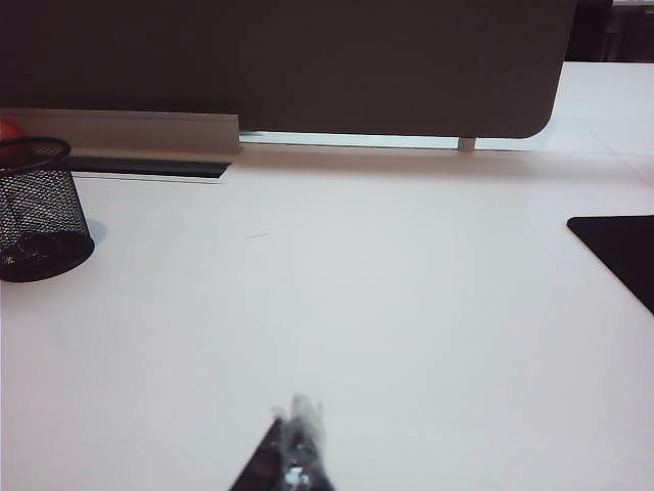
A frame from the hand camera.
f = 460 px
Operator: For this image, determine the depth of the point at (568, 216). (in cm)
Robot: Approximately 49.2 centimetres.
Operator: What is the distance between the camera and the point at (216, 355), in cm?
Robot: Approximately 31.9 centimetres.
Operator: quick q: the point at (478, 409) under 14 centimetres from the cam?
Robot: No.
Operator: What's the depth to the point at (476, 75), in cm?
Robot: Approximately 60.1 centimetres.
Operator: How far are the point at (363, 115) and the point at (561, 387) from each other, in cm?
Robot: Approximately 45.6 centimetres.
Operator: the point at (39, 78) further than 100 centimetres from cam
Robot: No.
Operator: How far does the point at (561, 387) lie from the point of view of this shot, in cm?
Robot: Approximately 29.3 centimetres.
